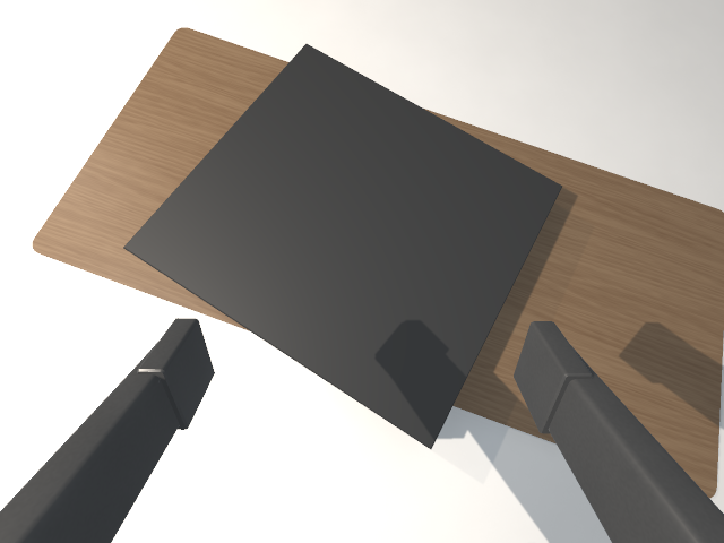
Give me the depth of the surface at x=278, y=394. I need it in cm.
21.1cm
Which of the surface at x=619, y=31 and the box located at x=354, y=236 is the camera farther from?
the surface at x=619, y=31
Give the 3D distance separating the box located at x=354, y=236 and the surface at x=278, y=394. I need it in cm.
10.7cm
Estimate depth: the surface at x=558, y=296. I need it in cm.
23.8cm
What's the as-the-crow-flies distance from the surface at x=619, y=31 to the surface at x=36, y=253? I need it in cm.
49.9cm
